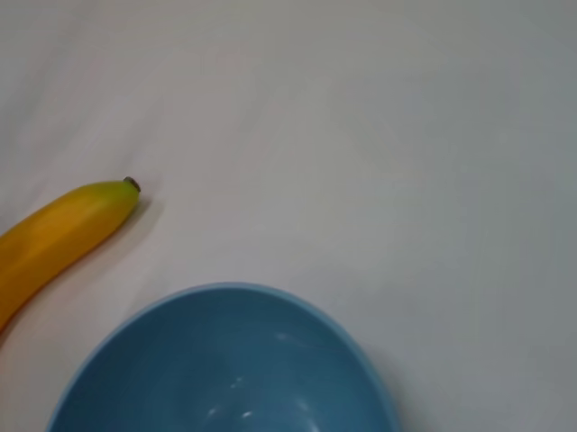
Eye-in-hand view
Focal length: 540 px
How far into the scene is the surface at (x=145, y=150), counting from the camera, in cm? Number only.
41.5
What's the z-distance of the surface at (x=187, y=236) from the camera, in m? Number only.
0.361
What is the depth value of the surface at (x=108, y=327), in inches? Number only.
13.7
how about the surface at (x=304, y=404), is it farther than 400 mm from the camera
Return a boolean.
False
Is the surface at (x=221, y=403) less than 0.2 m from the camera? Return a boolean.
False
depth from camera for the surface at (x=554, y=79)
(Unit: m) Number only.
0.323
